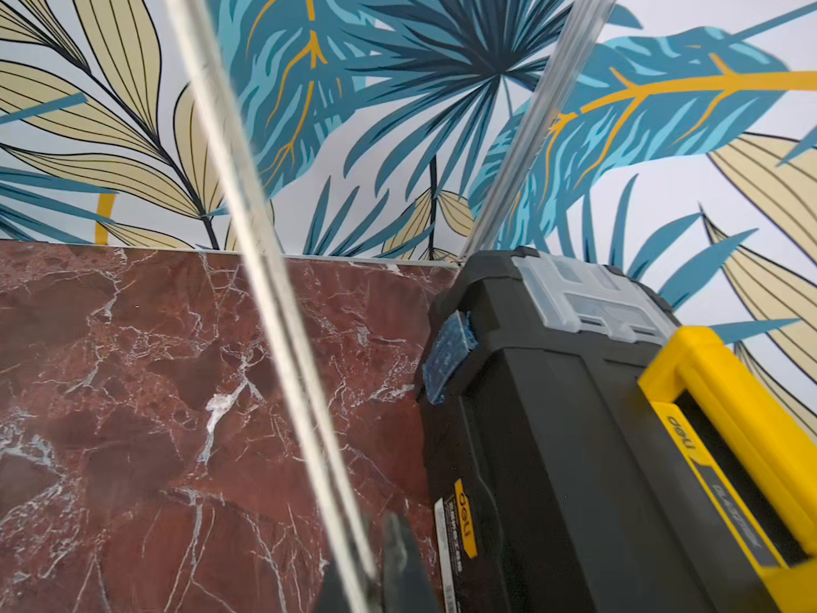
Looking at the image, how far left or right of the fingertips is the toolbox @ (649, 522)? Measure in centimeters. 13.1 cm right
What distance along the pointing axis separates the jaws from the toolbox? Measure in centimeters. 6.1 cm
